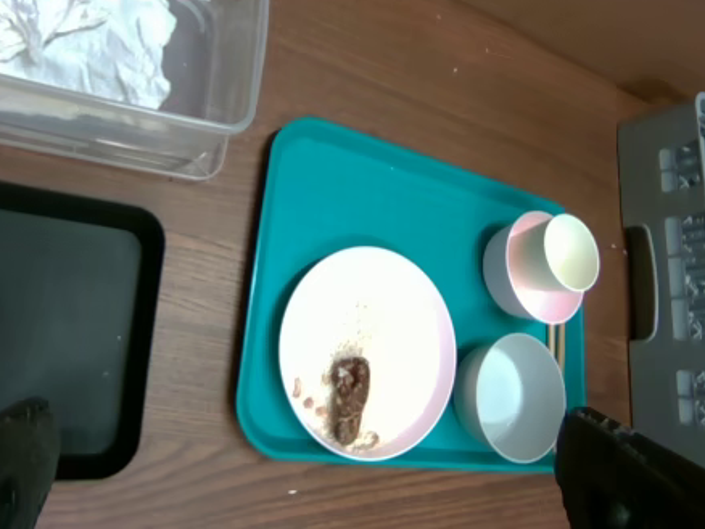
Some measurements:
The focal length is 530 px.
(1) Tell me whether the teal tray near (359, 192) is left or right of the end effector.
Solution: Right for the teal tray near (359, 192).
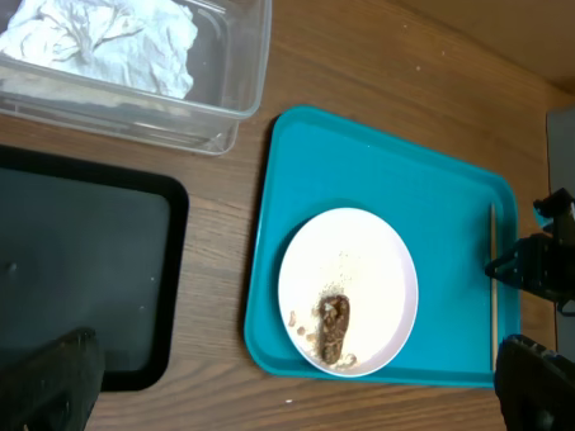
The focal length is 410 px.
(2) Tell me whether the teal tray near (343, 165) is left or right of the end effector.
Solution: Right for the teal tray near (343, 165).
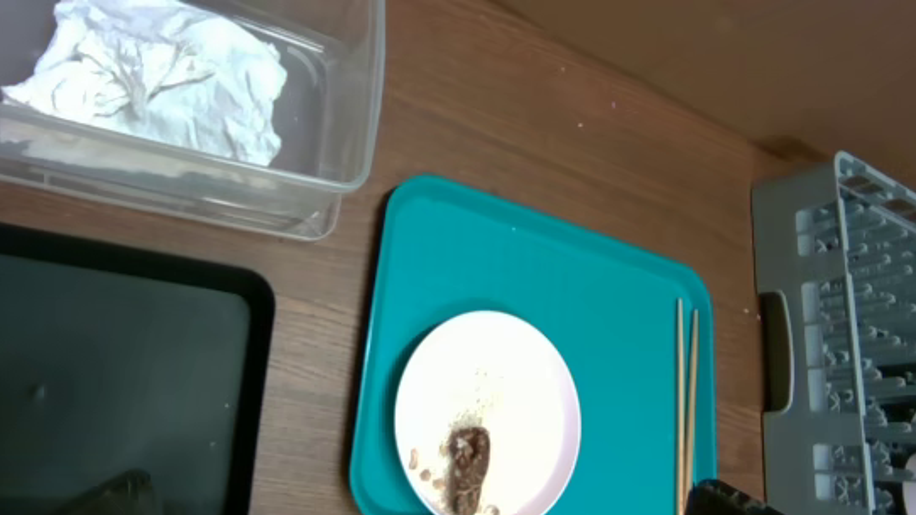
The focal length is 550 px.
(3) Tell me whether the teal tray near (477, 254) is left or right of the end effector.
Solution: Right for the teal tray near (477, 254).
